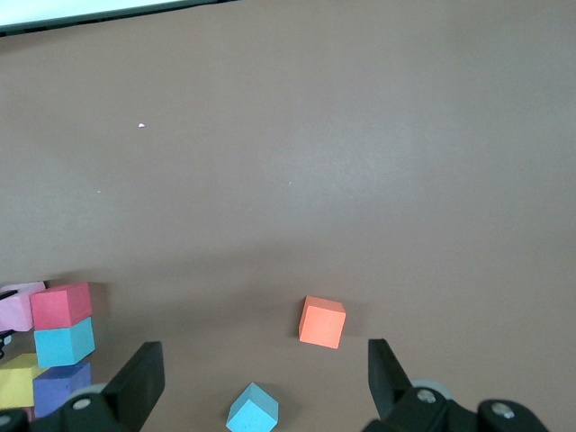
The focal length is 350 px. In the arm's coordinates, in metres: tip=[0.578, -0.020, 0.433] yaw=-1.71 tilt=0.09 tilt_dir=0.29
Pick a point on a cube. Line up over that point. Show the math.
Cube: at (322, 319)
Where the gripper would land: (291, 244)
Gap right in the picture ≈ 0.049 m
Gap up in the picture ≈ -0.112 m
Picture right, in the arm's axes = (cos(yaw), sin(yaw)) = (cos(-1.71), sin(-1.71)) = (-0.139, -0.990)
Picture up, in the arm's axes = (-sin(yaw), cos(yaw)) = (0.990, -0.139)
Move = gap right × picture right + gap up × picture up = 0.049 × (-0.139, -0.990) + (-0.112) × (0.990, -0.139) = (-0.118, -0.033) m
New position = tip + move = (0.578, -0.020) + (-0.118, -0.033) = (0.460, -0.053) m
Length of the move = √((-0.118)² + (-0.033)²) = 0.123 m
Lined up before the move (within 0.02 m)? 0.123 ≥ 0.02, so no
